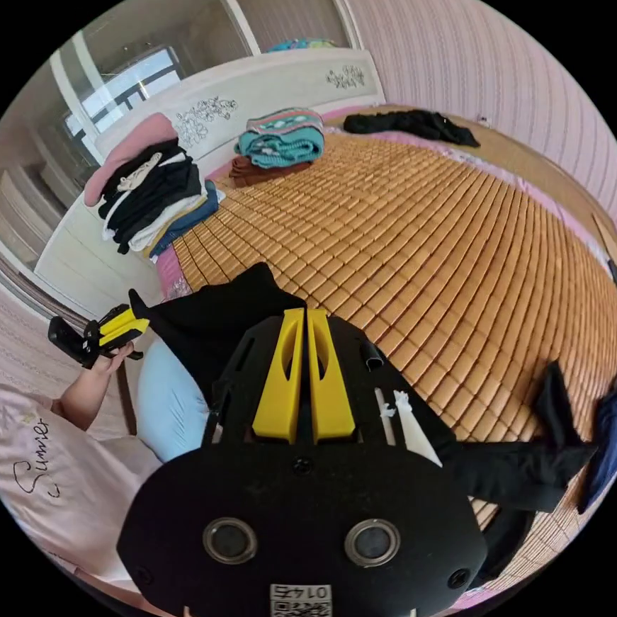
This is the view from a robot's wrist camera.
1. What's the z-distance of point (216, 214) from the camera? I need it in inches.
around 20.7 in
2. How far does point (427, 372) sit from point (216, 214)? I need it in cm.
around 63.8 cm
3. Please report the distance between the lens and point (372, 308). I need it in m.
around 0.268 m
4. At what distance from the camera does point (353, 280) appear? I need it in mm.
around 297 mm
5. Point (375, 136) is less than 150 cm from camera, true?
yes
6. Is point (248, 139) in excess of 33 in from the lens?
no
